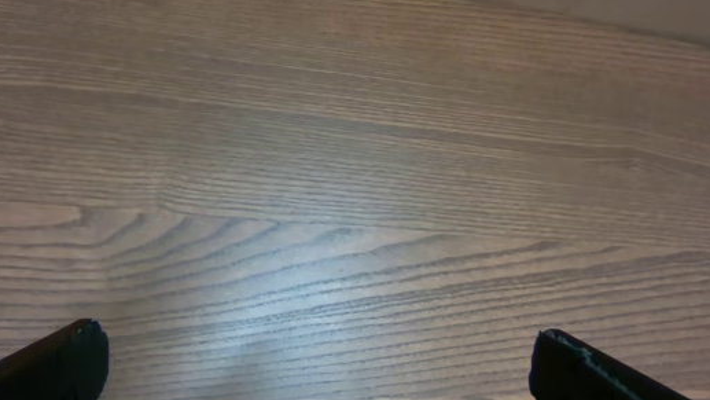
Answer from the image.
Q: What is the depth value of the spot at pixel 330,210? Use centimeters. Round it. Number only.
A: 34
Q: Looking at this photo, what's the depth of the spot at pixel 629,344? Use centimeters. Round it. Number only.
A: 39
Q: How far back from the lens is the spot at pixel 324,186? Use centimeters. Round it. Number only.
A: 35
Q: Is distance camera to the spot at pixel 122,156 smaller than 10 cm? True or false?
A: false
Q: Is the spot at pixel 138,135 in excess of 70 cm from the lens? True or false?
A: false
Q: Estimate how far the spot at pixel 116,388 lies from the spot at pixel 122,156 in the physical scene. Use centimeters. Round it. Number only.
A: 15
